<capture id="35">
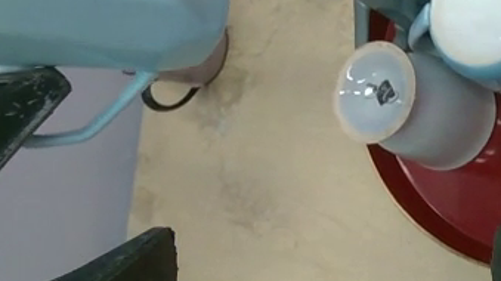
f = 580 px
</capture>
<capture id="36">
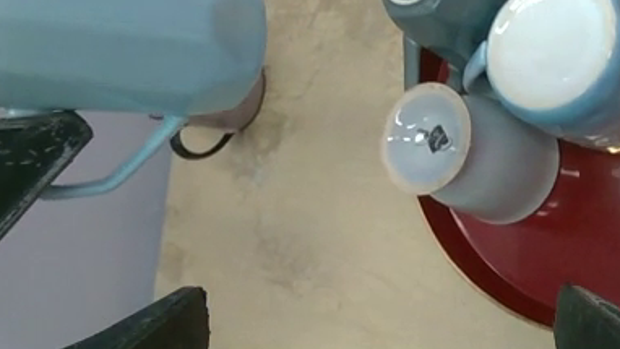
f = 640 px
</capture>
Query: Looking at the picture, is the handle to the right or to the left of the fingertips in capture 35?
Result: Left.
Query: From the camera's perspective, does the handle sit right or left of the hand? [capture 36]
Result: Left.
